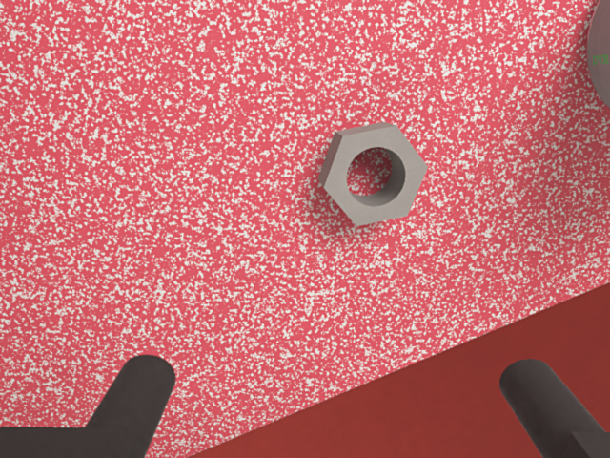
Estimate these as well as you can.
- What's the depth to pixel <350, 91>? Tell me briefly.
- 200 mm, roughly.
- Say the depth of the nut at pixel <396, 185>. Tell me briefly.
- 201 mm or so.
- Depth of pixel <504, 416> from the viewer? Answer in a sentence.
- It's about 1319 mm away.
- How far does pixel <333, 94> lie from the point of view of this shot? Tell me briefly.
- 200 mm from the camera.
